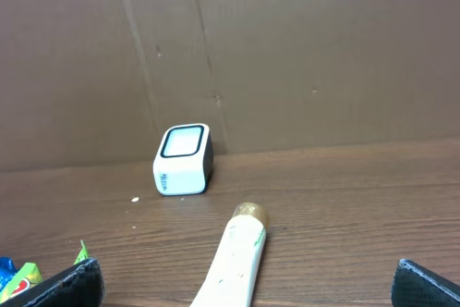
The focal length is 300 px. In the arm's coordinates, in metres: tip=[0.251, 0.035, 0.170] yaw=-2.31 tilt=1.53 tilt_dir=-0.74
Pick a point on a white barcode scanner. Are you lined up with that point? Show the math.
White barcode scanner: pixel (184, 161)
Going straight down, the gripper lands: below the image
Gap right in the image ~ -0.125 m
Gap up in the image ~ 0.382 m
Image right, in the arm's axes = (cos(yaw), sin(yaw)) = (cos(-2.31), sin(-2.31)) = (-0.674, -0.739)
Image up, in the arm's axes = (-sin(yaw), cos(yaw)) = (0.739, -0.674)
Move = gap right * image right + gap up * image up = -0.125 * (-0.674, -0.739) + 0.382 * (0.739, -0.674) = (0.367, -0.165) m
New position = tip + move = (0.251, 0.035) + (0.367, -0.165) = (0.618, -0.130) m
Distance to move = sqrt(0.367**2 + (-0.165)**2) = 0.402 m
Lined up (within 0.02 m)? 0.402 >= 0.02, so no
